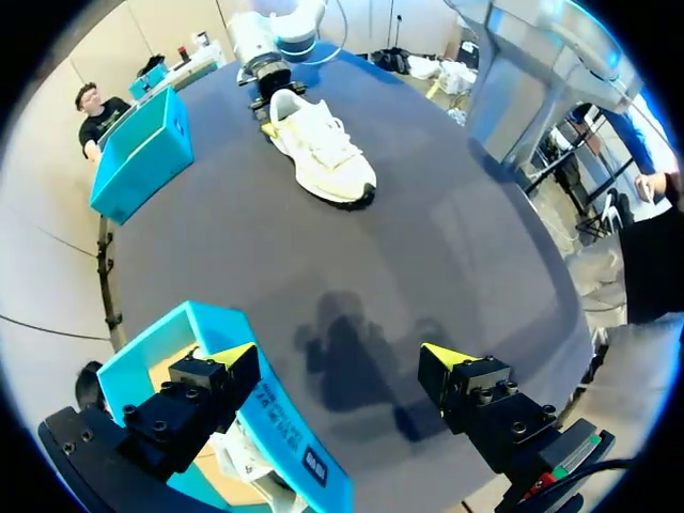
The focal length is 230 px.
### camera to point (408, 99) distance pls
roughly 479 millimeters

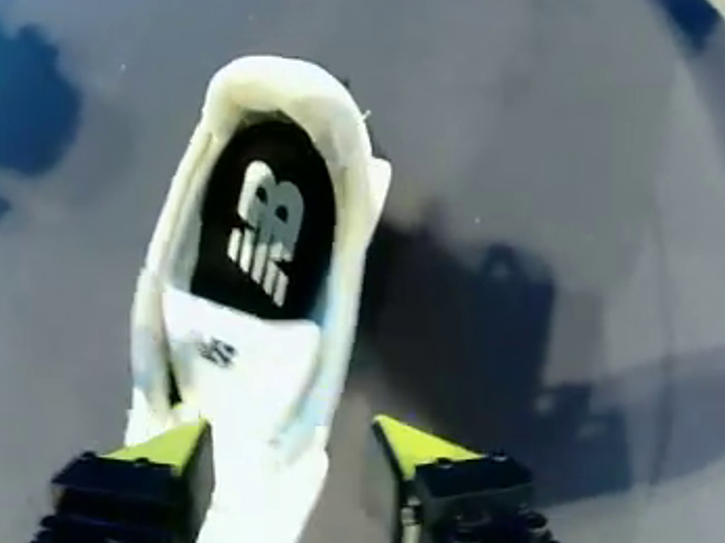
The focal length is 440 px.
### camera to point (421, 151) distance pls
roughly 237 millimeters

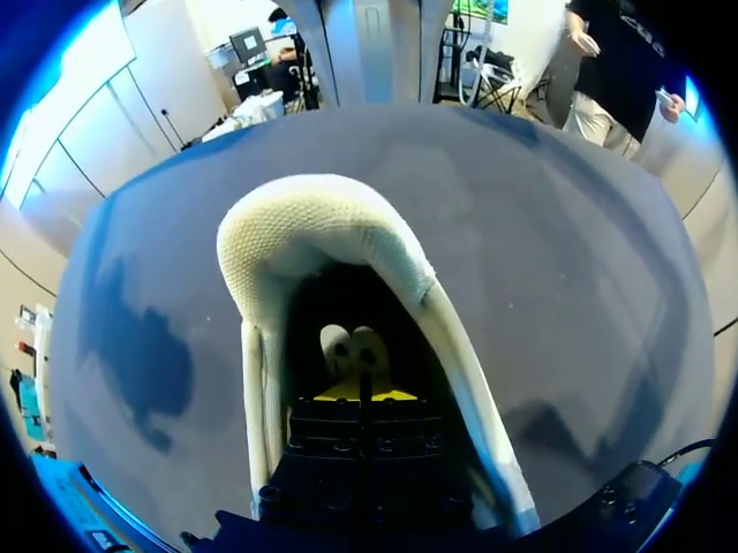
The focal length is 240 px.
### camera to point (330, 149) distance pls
roughly 235 millimeters

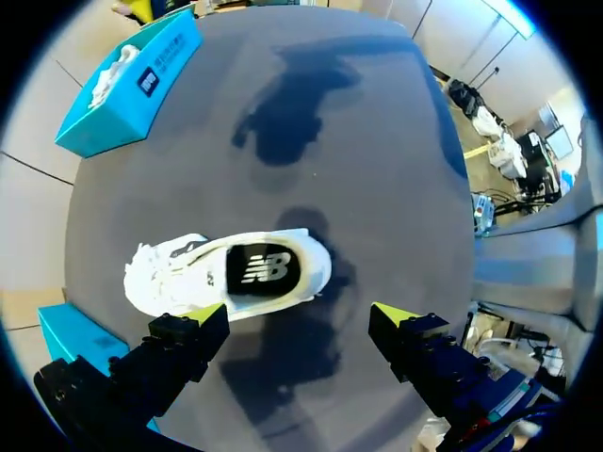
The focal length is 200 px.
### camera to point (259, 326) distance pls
roughly 246 millimeters

